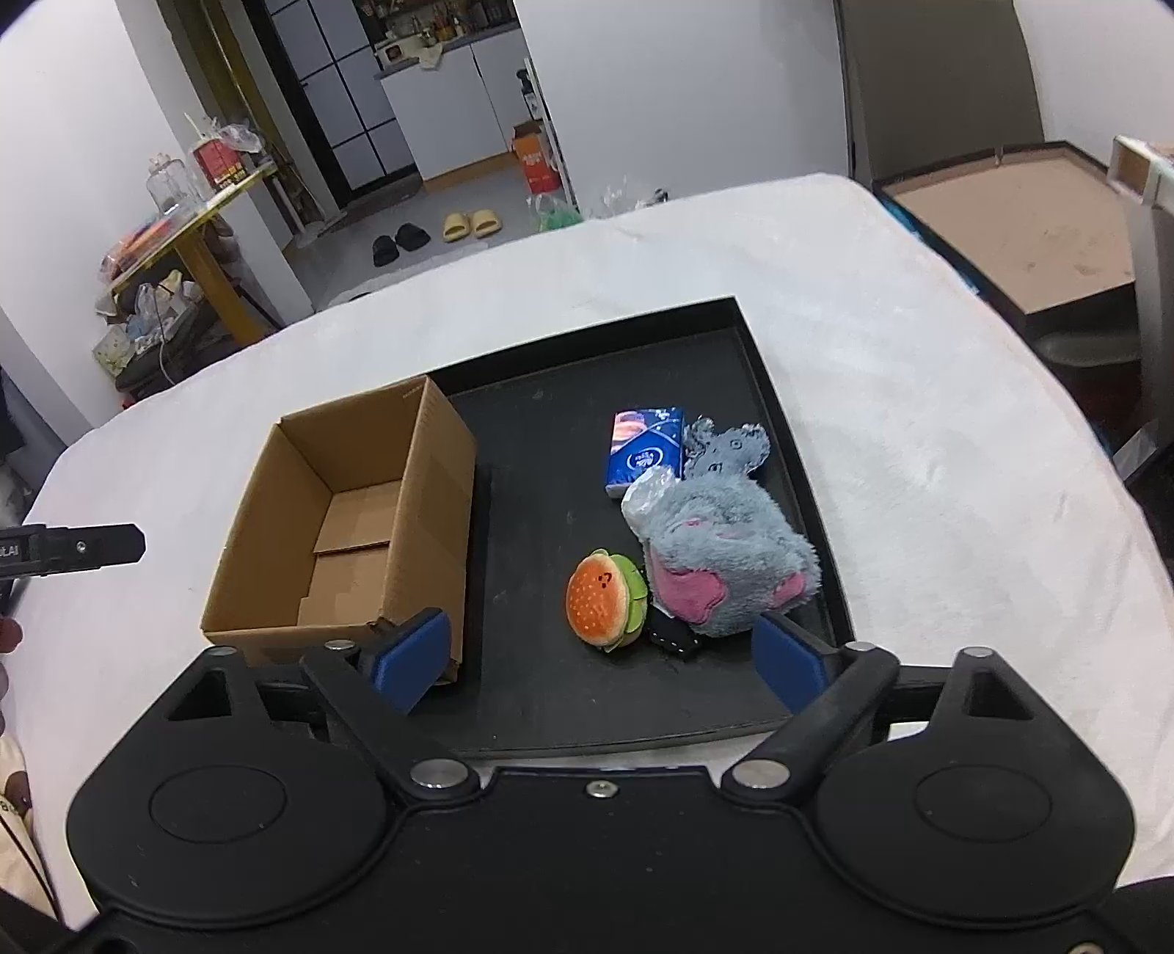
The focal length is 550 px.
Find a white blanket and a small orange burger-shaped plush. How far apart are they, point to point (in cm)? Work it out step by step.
White blanket: at (980, 518), depth ≈ 29.8 cm
Small orange burger-shaped plush: at (605, 588), depth ≈ 30.2 cm
Offset in the image plane ≈ 25.0 cm
Depth offset = 30.2 - 29.8 = 0.4 cm
Straight-line distance = √(offset in the image plane² + depth offset²) = √(25.0² + 0.4²) = 25.0 cm
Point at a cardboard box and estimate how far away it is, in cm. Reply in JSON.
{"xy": [348, 531], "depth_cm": 41.8}
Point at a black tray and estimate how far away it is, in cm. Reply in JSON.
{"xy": [540, 405], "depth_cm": 46.8}
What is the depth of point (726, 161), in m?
1.434
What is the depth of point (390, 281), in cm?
176.5
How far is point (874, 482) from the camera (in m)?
0.339
